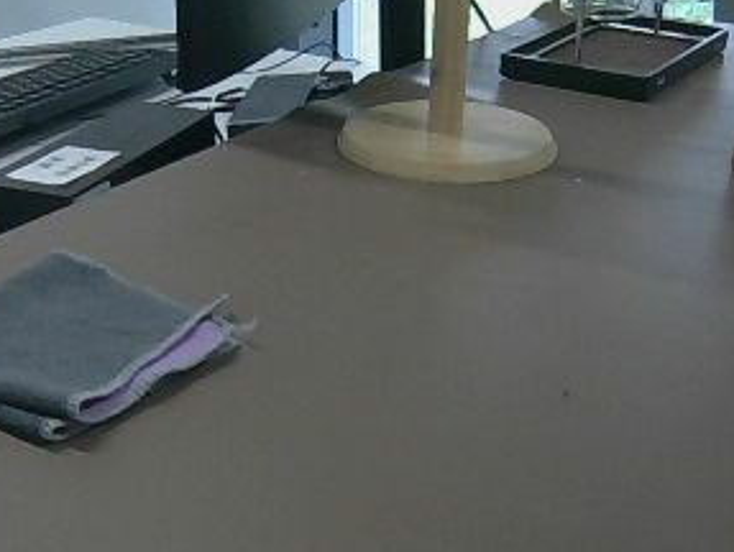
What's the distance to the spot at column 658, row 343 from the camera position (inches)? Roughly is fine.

Roughly 22 inches.

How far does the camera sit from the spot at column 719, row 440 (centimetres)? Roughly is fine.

Roughly 49 centimetres.

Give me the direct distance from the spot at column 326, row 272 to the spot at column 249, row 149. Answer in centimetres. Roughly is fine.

Roughly 22 centimetres.

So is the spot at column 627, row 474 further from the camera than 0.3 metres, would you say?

Yep.

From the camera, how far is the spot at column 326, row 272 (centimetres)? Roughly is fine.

Roughly 64 centimetres.

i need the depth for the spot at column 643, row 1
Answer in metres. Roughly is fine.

Roughly 1.15 metres.

